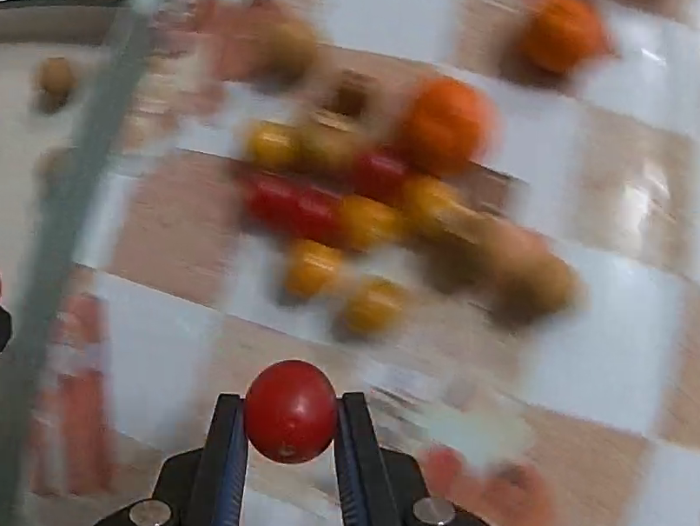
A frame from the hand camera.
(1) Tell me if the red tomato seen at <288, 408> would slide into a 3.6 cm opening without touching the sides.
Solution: Yes.
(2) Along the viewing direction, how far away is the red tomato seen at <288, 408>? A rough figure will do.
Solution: Approximately 11 cm.
